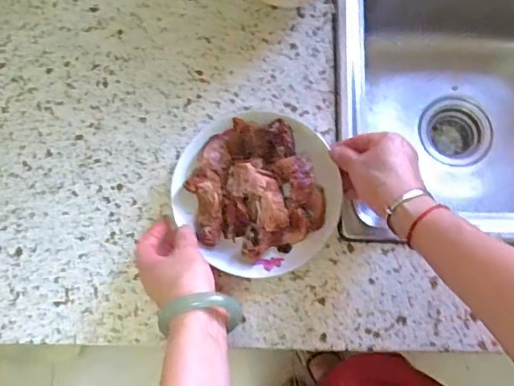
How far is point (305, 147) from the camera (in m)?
0.499
